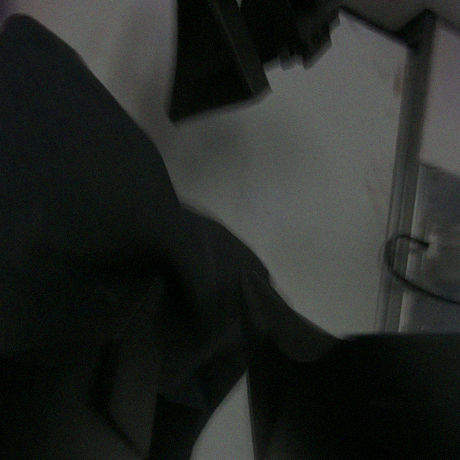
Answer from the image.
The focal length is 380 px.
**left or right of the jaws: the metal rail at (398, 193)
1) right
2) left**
1

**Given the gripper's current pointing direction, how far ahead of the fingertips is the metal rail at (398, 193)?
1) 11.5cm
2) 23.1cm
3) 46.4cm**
2

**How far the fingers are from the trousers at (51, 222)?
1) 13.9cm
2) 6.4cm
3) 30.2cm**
2

